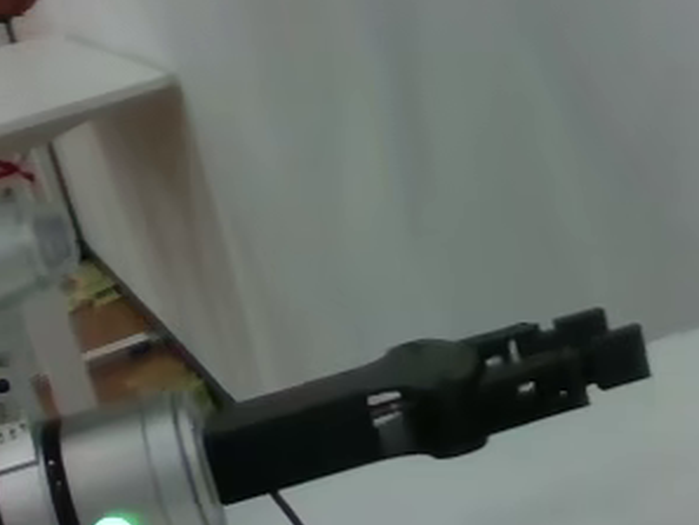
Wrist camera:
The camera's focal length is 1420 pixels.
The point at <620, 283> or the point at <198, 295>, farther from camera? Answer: The point at <198, 295>
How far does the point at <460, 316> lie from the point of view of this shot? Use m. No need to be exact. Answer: 1.3 m
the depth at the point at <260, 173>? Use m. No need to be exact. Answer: 1.7 m
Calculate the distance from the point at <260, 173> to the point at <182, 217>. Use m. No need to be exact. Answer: 0.5 m
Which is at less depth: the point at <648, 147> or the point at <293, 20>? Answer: The point at <648, 147>
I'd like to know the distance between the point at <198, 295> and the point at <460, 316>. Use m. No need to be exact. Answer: 1.0 m
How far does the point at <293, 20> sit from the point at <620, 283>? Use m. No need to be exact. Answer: 0.6 m
